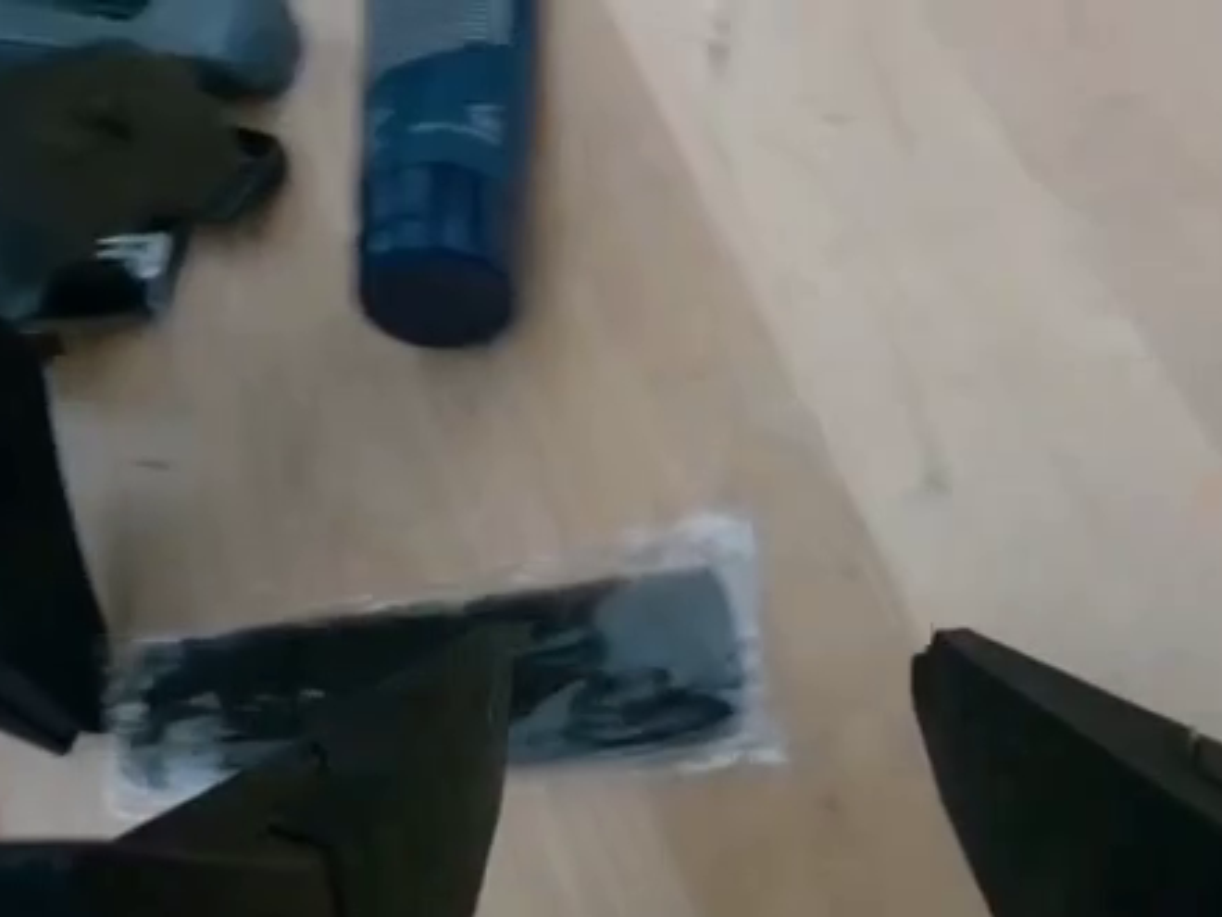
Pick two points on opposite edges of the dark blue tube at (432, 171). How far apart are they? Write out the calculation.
True size ~ 3.0 cm
Opposite edges: (359, 168), (525, 175)
Size in the image = sqrt((525 - 359)**2 + (175 - 168)**2) = 166 px
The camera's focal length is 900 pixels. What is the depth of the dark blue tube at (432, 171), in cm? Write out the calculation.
Depth = focal length * true size / size in the image = 900 * 3.0 / 166 = 16.3 cm
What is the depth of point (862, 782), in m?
0.137
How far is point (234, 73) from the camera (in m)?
0.214
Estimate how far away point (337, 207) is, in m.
0.207
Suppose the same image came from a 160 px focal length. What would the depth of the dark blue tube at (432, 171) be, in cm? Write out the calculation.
Depth = focal length * true size / size in the image = 160 * 3.0 / 166 = 2.9 cm
